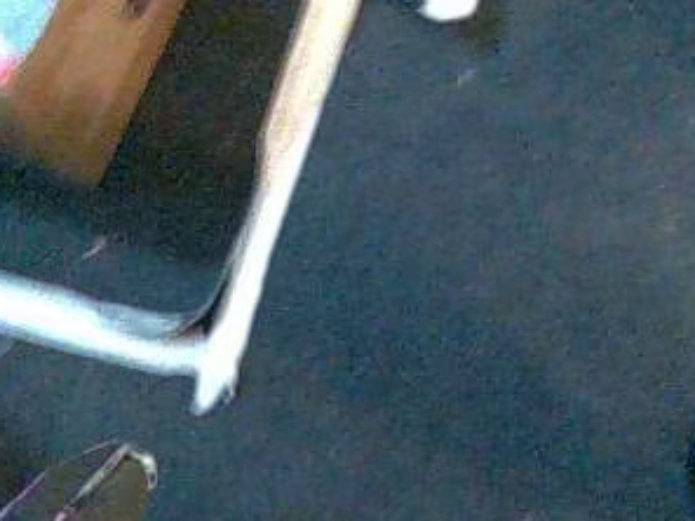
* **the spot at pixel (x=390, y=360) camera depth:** 655 mm.
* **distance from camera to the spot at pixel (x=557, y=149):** 684 mm.
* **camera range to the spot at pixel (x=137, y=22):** 617 mm.
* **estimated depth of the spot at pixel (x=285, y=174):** 676 mm.
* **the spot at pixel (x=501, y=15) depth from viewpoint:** 700 mm.
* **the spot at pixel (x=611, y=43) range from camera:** 697 mm.
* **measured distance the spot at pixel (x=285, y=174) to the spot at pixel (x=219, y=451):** 198 mm.
